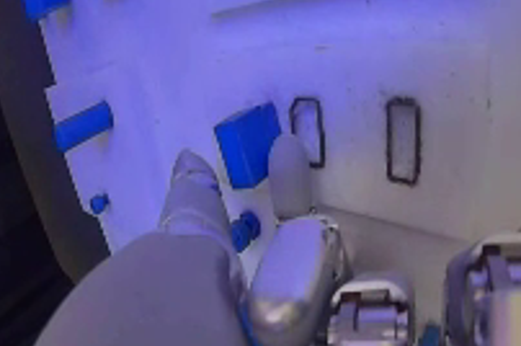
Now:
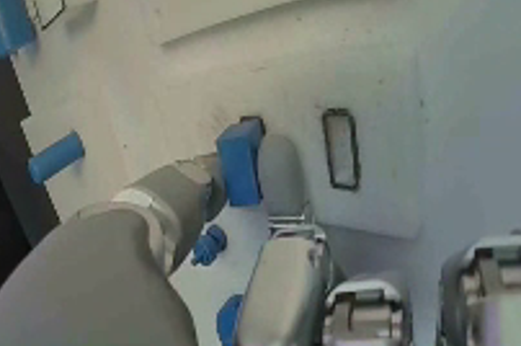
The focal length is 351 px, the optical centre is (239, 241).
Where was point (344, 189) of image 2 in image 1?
[401, 183]
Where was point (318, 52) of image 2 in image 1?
[387, 38]
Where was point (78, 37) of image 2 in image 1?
[119, 2]
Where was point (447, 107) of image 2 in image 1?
[513, 110]
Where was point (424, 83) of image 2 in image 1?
[492, 84]
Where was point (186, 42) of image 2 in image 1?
[241, 15]
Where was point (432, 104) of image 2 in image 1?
[497, 106]
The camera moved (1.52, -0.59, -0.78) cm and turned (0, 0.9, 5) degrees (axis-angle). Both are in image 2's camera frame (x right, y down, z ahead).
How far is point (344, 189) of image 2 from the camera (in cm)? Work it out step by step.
In image 1: (401, 183)
Lens distortion: too large to triangulate
Depth by eye ≈ 12.4 cm
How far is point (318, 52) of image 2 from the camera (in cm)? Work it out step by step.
In image 1: (387, 38)
Lens distortion: too large to triangulate
Depth by eye ≈ 10.9 cm
